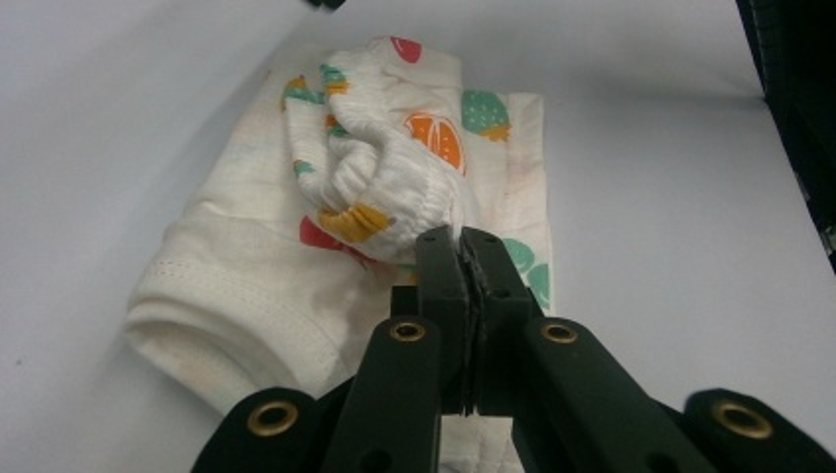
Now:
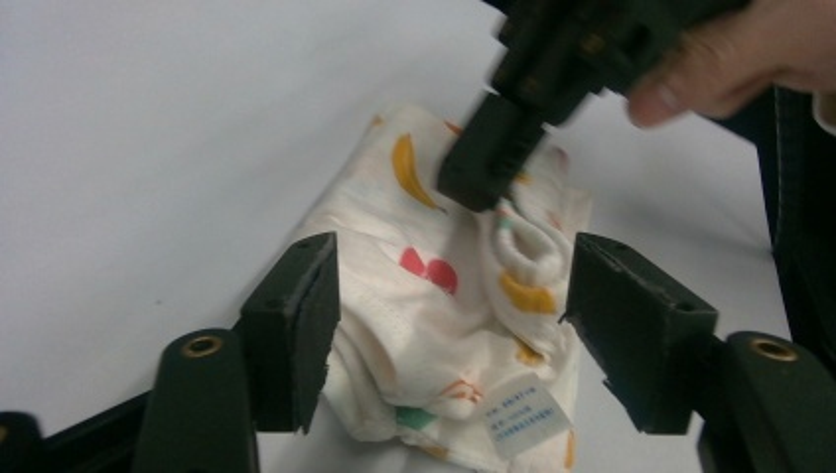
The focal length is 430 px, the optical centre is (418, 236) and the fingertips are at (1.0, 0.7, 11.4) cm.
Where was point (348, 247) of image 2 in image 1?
[221, 239]
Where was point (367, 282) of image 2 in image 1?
[250, 277]
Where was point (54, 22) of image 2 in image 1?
out of view
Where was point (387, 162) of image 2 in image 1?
[275, 113]
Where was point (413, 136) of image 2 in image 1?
[305, 76]
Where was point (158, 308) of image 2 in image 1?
[19, 369]
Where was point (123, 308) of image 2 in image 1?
out of view
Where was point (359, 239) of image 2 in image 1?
[237, 224]
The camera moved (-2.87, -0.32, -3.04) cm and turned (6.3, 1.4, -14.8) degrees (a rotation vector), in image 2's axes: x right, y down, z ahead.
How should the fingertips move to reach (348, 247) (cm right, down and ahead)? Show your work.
Match in image 1: (221, 239)
Lens distortion: small
With the camera's turn undone = (221, 239) rotated by (-6.3, -1.4, 14.8) degrees = (208, 234)
Parallax in x = 208 - 348 = -140 px
Pixels from centre = 208 - 418 = -210 px
Depth = (focal length × move right - pixels from centre × move ahead) / parallax = (430 × (-2.87) - (-210) × (-3.04)) / (-140) = (-1234.1 - 638.4) / (-140) = -1872.5 / (-140) = 13.4 cm
Right of the camera = (x - centre x) × depth / focal length = (348 - 418) × 13.4 / 430 = -2.2 cm
Down from the camera = (y - centre y) × depth / focal length = (247 - 236) × 13.4 / 430 = 0.3 cm
Offset = (right, down, depth) - fingertips = (-2.2, 0.3, 13.4) - (1.0, 0.7, 11.4) = (-3.2, -0.4, 2.0) cm
Is that point where the fingertips would close? no
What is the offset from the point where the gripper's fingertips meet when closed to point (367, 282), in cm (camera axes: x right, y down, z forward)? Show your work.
Match in image 1: (250, 277)
Lens distortion: small
With the camera's turn undone = (250, 277) rotated by (-6.3, -1.4, 14.8) degrees = (225, 279)
Parallax in x = 225 - 367 = -142 px
Pixels from centre = 225 - 418 = -193 px
Depth = (focal length × move right - pixels from centre × move ahead) / parallax = (430 × (-2.87) - (-193) × (-3.04)) / (-142) = (-1234.1 - 586.72) / (-142) = -1820.82 / (-142) = 12.8 cm
Right of the camera = (x - centre x) × depth / focal length = (367 - 418) × 12.8 / 430 = -1.5 cm
Down from the camera = (y - centre y) × depth / focal length = (282 - 236) × 12.8 / 430 = 1.4 cm
Offset = (right, down, depth) - fingertips = (-1.5, 1.4, 12.8) - (1.0, 0.7, 11.4) = (-2.5, 0.7, 1.4) cm
Is that point where the fingertips would close? maybe
